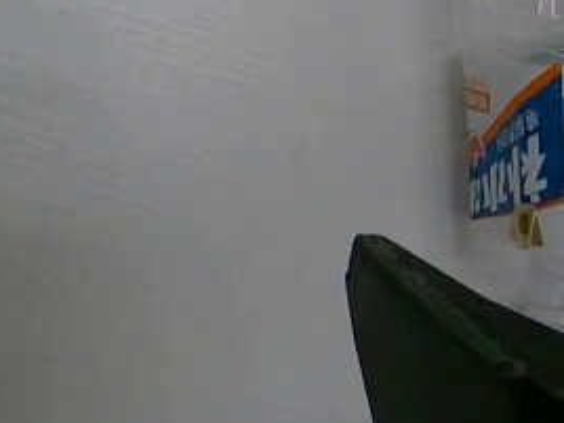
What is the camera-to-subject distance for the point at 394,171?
14.21 inches

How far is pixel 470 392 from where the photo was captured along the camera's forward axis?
98mm

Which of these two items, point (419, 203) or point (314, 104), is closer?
point (314, 104)

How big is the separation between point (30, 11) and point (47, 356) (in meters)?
0.139

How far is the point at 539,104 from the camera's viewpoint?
1.019ft

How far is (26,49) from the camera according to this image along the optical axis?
0.298 m

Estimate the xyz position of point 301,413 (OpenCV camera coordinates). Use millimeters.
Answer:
(7, 89, 377)

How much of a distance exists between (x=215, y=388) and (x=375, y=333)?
0.768 feet

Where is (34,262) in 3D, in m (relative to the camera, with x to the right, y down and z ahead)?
(-0.098, 0.020, 0.319)

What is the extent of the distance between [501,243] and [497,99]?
0.057 metres

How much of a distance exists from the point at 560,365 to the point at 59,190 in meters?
0.252

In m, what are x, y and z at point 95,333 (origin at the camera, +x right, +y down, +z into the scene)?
(-0.076, 0.050, 0.335)

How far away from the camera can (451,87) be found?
0.360 meters

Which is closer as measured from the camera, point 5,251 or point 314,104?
point 5,251

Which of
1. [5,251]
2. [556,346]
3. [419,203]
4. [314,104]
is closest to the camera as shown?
[556,346]

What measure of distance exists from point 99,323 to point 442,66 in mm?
177

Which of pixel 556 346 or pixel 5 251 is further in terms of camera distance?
pixel 5 251

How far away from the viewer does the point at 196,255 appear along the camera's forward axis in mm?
341

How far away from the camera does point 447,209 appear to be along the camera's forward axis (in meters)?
0.374

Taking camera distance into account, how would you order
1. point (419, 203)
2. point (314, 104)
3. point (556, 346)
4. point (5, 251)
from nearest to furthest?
point (556, 346)
point (5, 251)
point (314, 104)
point (419, 203)

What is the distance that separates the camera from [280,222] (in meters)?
0.350

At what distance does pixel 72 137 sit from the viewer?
1.024 ft

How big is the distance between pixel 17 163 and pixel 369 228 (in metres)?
0.151
